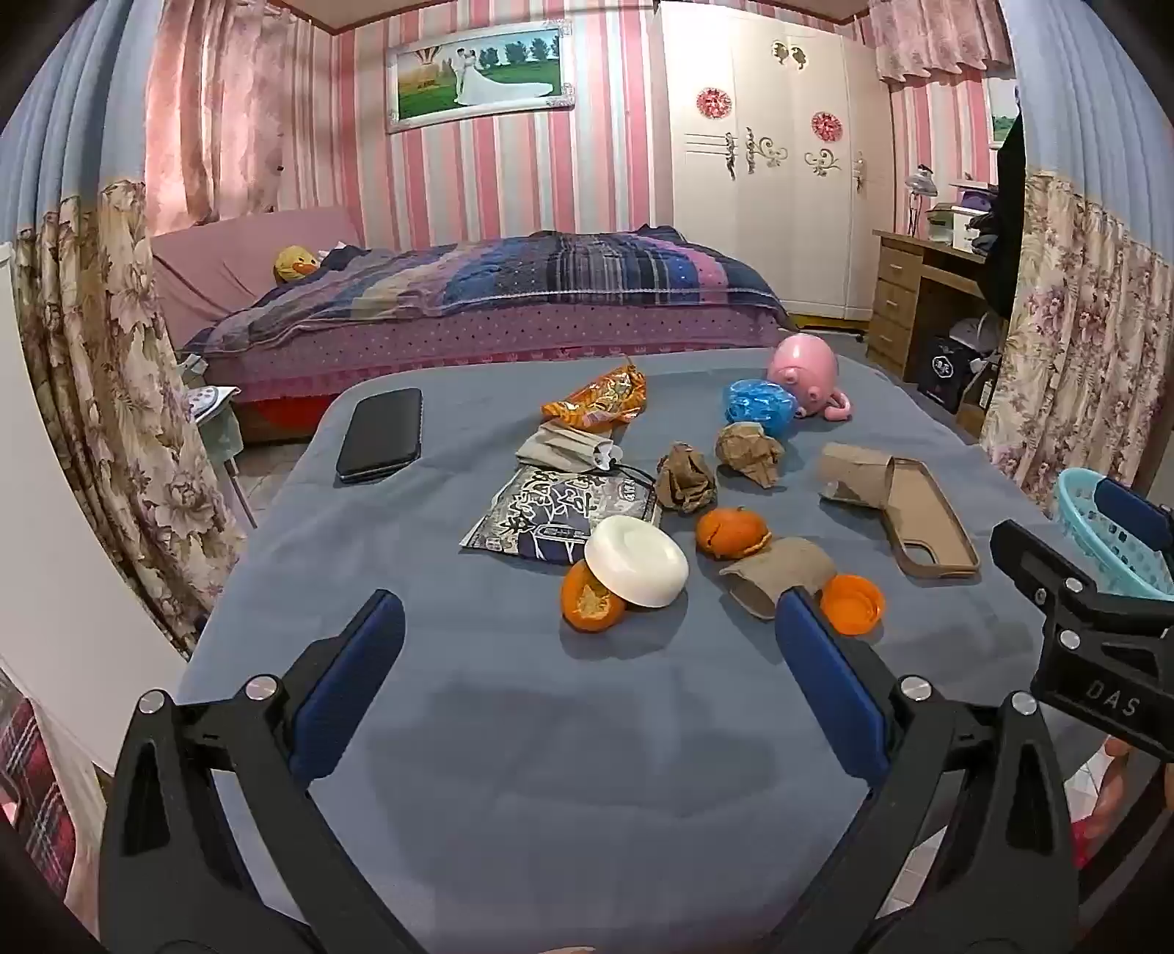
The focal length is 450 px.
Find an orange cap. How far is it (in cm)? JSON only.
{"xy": [851, 602], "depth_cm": 22.8}
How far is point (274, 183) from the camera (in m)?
1.745
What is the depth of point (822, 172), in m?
2.075
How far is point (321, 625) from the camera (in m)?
0.230
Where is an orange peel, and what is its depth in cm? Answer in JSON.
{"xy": [591, 599], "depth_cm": 22.9}
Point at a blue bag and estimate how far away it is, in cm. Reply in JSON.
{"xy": [759, 404], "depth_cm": 36.9}
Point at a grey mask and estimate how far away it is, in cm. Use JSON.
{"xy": [560, 448], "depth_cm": 36.8}
